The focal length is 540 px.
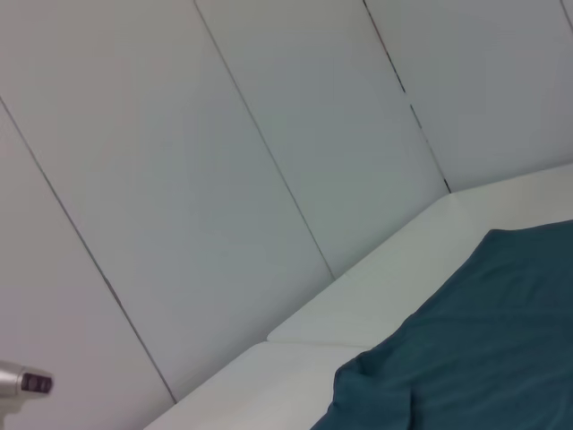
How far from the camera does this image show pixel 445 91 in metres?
1.16

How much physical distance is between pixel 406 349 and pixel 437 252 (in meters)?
0.32

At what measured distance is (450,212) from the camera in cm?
111.4

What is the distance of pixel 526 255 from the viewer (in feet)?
2.43

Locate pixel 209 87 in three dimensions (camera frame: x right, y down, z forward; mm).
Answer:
(-152, -240, 1003)

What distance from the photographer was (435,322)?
68.4cm

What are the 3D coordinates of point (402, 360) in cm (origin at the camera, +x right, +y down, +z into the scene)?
(12.8, 16.6, 63.2)

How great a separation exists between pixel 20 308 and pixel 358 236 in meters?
0.65

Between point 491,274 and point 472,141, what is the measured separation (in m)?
0.50

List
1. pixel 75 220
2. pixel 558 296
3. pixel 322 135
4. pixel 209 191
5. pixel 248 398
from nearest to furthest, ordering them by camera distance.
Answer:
pixel 558 296, pixel 248 398, pixel 75 220, pixel 209 191, pixel 322 135

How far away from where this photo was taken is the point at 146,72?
943mm

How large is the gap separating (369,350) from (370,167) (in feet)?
1.91

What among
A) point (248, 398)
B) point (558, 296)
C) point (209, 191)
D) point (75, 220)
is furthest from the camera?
point (209, 191)

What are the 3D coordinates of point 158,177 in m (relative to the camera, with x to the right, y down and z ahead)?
(-0.229, -0.068, 0.938)

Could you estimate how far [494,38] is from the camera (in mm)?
1024

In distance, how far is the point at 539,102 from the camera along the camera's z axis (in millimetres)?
1021

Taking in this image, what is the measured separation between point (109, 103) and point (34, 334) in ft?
1.26

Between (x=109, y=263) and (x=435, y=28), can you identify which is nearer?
(x=109, y=263)

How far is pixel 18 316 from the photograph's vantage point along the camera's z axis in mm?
807

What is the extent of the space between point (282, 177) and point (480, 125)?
43.0 centimetres

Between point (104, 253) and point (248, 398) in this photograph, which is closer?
point (248, 398)

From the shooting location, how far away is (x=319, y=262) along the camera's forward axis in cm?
109.1
